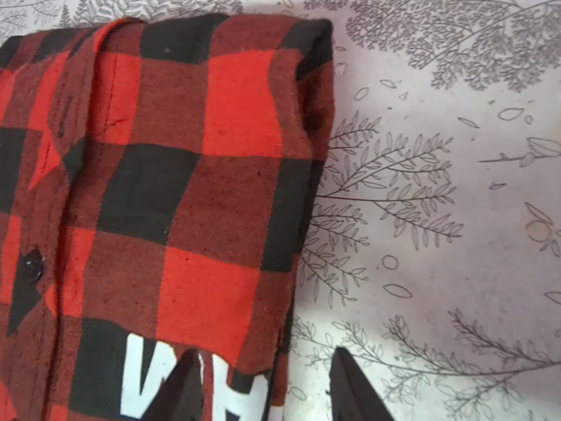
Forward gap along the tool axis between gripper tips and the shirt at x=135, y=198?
Around 6.8 cm.
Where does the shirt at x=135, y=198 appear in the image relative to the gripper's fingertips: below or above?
Above.
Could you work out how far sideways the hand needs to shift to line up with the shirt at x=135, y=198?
Left: 5.6 cm.
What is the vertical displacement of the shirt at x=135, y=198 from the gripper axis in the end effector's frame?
Up: 1.4 cm.
